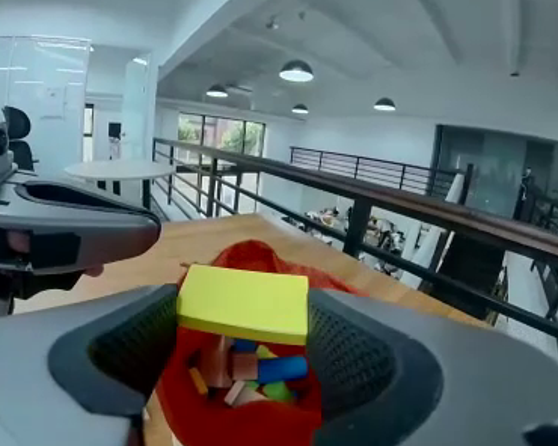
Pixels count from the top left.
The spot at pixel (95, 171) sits 1.45m from the camera.
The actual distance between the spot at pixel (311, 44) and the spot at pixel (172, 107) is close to 4.25m.
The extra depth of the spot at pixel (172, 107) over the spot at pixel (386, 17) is 2.61m.
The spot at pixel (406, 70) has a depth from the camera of 5.03m.
